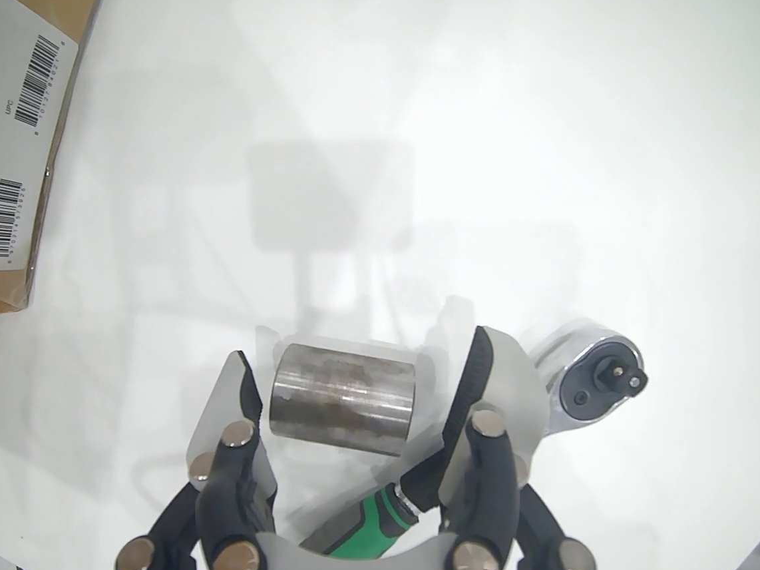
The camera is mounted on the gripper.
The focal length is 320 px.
Prompt: With the gripper camera fixed, should the barcode label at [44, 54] be shifted right or left to centre it horizontally? Format: JSON
Response: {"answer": "right"}

Prompt: The short grey metal cylinder at [335, 398] needs to end up where the barcode label at [44, 54] is; how far left/right, up/down and forward/back should it go by the camera's axes? (Unit: inches) Positive means right and up and forward. Format: JSON
Response: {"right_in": -4.3, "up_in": 5.1, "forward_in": -0.6}

Prompt: Would you say the short grey metal cylinder is narrower than 0.8 inches? Format: JSON
Response: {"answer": false}

